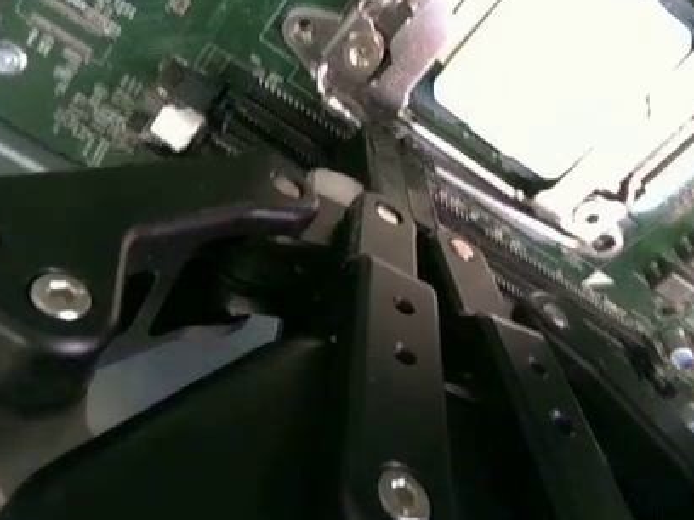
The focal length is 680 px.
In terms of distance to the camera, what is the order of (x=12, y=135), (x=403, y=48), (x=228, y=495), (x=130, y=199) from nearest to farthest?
(x=228, y=495) → (x=130, y=199) → (x=403, y=48) → (x=12, y=135)

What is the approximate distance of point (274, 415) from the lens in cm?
7.5

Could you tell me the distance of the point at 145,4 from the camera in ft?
0.469

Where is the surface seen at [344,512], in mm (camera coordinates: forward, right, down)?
(61, 0, 22)

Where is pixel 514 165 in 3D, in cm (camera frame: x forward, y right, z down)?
(16.0, 4.0, -2.3)

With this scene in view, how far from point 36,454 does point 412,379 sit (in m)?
0.041

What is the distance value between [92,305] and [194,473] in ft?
0.067

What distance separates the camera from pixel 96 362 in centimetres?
7.0

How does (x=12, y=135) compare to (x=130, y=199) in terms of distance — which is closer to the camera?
(x=130, y=199)

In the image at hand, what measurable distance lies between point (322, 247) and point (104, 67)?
78mm

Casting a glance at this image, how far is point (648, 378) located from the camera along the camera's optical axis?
188 millimetres

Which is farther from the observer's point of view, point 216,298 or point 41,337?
point 216,298

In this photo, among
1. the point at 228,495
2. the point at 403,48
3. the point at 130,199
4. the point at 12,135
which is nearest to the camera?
the point at 228,495

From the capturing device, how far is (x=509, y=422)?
3.35 inches

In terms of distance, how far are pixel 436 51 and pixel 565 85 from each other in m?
0.029

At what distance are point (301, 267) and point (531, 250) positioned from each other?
0.285ft

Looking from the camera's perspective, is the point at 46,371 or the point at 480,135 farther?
the point at 480,135

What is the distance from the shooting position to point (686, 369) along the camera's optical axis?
0.662ft

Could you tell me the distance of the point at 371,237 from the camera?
0.110m

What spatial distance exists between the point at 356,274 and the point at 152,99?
0.086m

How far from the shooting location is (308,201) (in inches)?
4.34

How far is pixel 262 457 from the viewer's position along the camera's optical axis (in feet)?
0.230

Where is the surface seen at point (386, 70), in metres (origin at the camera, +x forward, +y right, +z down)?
(0.143, 0.009, -0.041)
